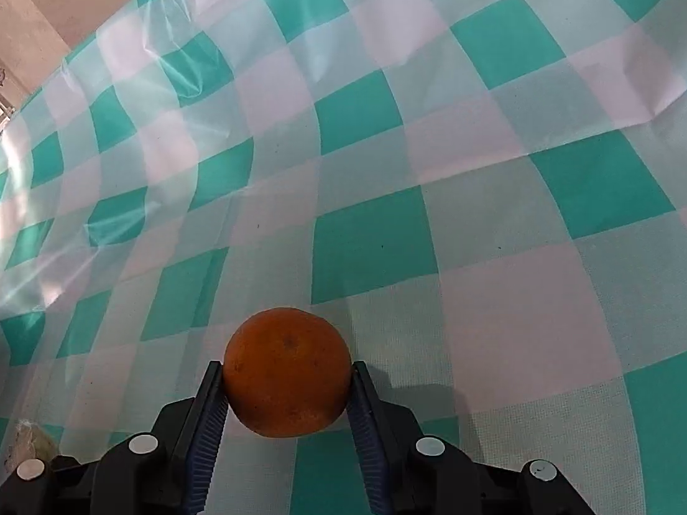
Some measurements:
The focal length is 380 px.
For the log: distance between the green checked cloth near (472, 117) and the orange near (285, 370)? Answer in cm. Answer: 17.2 cm
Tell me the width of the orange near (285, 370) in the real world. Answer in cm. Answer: 3.8 cm
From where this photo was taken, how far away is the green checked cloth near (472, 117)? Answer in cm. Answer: 18.1 cm
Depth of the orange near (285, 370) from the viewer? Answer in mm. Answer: 104 mm
